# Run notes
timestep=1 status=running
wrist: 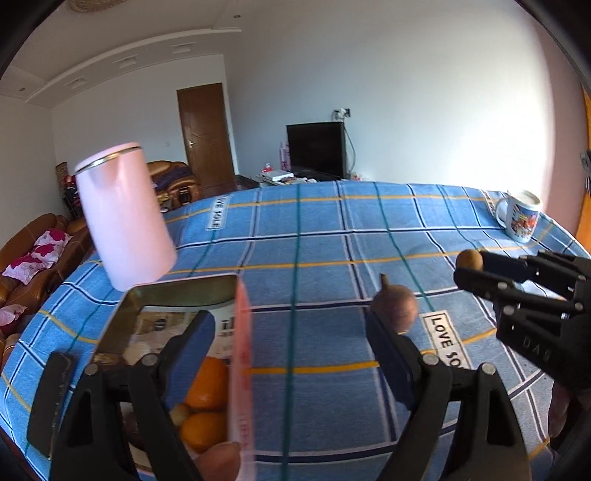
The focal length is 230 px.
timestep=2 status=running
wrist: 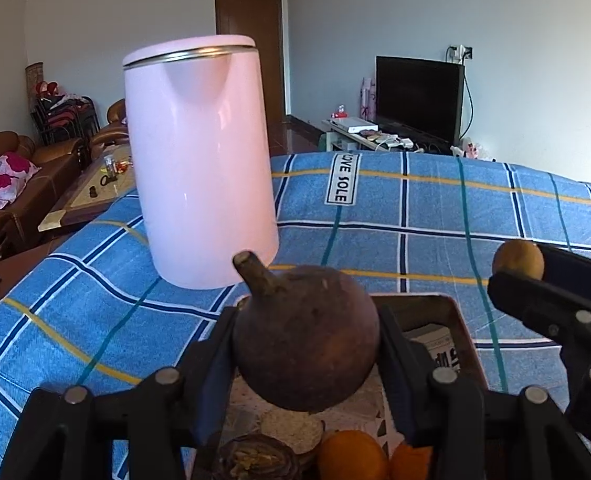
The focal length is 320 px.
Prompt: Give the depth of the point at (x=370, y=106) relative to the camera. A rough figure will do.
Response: Depth: 2.2 m.

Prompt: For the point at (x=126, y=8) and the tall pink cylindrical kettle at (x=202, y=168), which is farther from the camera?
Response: The point at (x=126, y=8) is more distant.

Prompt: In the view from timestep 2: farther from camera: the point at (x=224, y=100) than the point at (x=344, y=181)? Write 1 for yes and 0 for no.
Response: 0

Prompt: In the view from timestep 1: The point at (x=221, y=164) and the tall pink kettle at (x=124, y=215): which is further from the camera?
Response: The farther one is the point at (x=221, y=164).

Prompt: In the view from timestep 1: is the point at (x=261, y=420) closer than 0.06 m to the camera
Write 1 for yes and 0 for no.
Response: 0

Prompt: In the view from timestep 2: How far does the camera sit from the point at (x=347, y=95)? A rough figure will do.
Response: The camera is 2.7 m from the point at (x=347, y=95).

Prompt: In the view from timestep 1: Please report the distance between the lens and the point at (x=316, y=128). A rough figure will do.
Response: About 1.6 m from the camera.

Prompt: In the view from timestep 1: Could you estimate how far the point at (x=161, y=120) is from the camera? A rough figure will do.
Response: Estimated at 3.1 m.

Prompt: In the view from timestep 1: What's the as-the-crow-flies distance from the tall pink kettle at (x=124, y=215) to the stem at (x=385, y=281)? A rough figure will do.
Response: Straight line: 0.3 m.

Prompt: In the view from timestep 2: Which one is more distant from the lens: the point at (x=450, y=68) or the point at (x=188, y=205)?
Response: The point at (x=450, y=68) is further.

